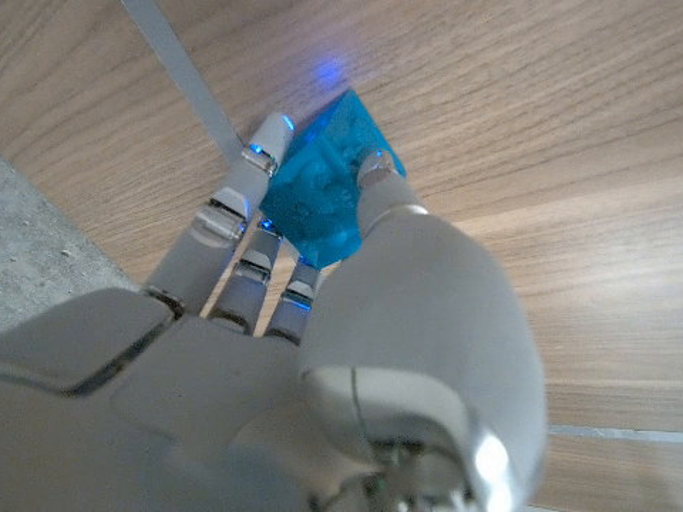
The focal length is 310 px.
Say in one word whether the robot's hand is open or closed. Closed
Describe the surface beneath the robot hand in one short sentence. It is a light brown wood-grain surface with grey strips.
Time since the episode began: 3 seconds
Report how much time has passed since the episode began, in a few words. 3 seconds
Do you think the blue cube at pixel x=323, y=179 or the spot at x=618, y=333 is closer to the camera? The blue cube at pixel x=323, y=179
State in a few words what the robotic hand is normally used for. Grasping and handling objects
